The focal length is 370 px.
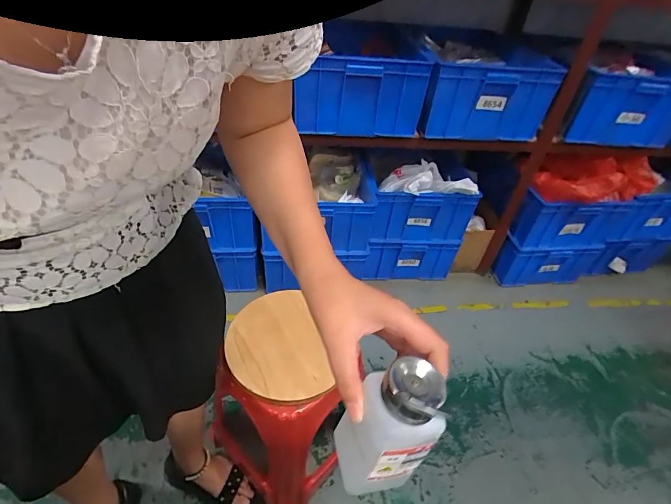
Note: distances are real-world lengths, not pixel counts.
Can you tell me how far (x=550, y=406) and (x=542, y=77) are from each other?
1070mm

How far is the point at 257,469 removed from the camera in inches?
35.54

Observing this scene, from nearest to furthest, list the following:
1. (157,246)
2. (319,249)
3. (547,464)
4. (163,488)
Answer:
(319,249), (157,246), (163,488), (547,464)

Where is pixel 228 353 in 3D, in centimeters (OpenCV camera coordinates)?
(-22.7, 21.6, 78.5)

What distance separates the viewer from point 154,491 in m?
0.97

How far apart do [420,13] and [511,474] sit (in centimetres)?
167.1

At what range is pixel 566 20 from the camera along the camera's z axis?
1199 millimetres

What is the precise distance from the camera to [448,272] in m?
1.71

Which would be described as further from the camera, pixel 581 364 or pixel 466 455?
pixel 581 364

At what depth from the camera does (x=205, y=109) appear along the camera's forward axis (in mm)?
250

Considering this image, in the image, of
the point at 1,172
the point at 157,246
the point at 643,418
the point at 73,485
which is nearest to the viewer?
the point at 1,172

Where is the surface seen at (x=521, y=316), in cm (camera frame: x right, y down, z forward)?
(79.1, 27.5, 156.7)

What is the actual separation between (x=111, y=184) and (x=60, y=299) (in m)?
0.23

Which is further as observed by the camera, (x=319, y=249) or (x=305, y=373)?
(x=305, y=373)

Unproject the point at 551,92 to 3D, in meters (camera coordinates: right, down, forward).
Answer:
(0.672, -0.497, 1.148)

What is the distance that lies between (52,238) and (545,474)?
131.9 cm

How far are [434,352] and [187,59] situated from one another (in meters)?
0.25

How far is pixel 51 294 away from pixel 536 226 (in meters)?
1.59

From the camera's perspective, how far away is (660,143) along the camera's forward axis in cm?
126.9

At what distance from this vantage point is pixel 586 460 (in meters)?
1.14

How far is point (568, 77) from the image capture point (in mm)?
1176

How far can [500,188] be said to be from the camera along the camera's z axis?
159.3 centimetres

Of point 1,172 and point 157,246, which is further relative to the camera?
point 157,246
